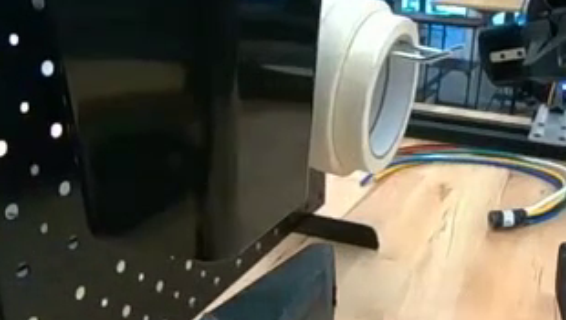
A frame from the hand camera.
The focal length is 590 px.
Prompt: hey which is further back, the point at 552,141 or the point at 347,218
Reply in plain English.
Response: The point at 552,141, I'd say.

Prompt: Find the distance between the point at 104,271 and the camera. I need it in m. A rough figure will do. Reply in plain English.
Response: 0.31 meters, roughly.

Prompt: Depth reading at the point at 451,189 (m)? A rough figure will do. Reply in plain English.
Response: The point at 451,189 sits about 0.61 meters away.

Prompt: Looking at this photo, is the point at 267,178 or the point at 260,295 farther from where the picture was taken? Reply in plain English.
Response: That would be the point at 267,178.

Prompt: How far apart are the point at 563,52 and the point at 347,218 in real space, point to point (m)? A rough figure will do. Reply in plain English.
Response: 0.25 meters

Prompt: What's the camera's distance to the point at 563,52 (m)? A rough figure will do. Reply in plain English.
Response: 0.51 meters or so.

